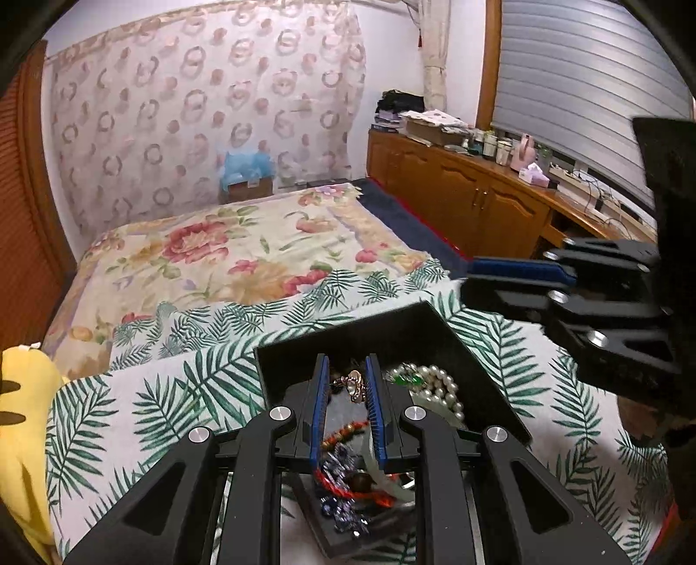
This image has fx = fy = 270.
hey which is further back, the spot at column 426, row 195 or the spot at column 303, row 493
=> spot at column 426, row 195
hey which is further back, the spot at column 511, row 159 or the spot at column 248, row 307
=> spot at column 511, row 159
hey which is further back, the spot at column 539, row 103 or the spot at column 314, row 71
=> spot at column 314, row 71
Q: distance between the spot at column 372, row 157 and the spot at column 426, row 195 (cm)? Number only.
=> 68.1
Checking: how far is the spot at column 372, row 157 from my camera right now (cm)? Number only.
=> 195.4
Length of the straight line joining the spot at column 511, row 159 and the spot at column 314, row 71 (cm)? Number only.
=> 141.5
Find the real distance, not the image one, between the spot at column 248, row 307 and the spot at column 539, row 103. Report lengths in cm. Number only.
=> 189.1
